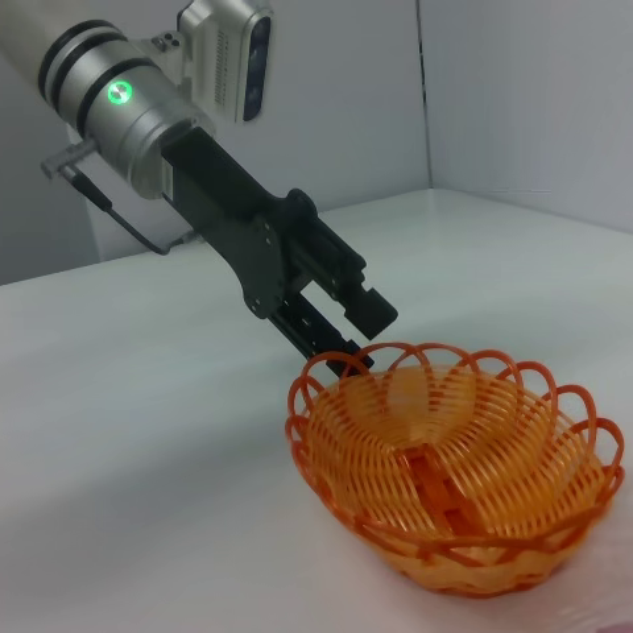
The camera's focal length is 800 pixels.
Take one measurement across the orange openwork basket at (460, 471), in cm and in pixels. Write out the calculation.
Physical size ≈ 12.3 cm
Edges: (292, 449), (616, 490)
Size in pixels = √((616 - 292)² + (490 - 449)²) = 327 px
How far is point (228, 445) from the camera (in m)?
0.433
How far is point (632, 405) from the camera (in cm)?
41.4
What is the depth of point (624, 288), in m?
0.566
